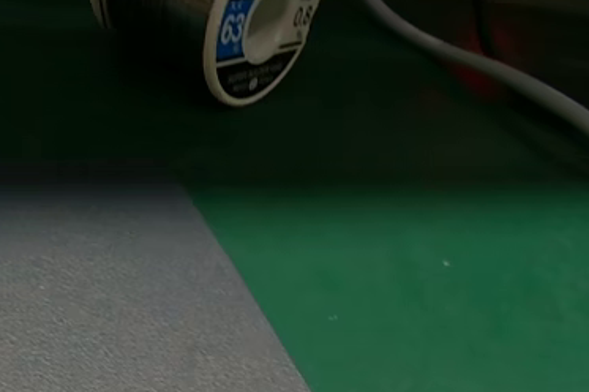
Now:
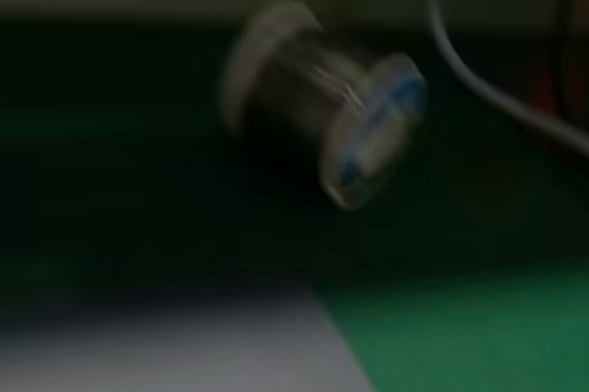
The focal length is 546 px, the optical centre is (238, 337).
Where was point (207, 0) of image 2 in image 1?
out of view
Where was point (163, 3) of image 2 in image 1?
out of view
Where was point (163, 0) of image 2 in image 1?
out of view
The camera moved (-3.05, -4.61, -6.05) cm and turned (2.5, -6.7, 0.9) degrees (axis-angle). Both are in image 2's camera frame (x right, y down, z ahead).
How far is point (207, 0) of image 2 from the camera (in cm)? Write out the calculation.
Match in image 1: out of view, so can't triangulate
Estimated depth ≈ 30.8 cm
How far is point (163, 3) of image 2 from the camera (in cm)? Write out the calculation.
Match in image 1: out of view, so can't triangulate
Estimated depth ≈ 30.3 cm
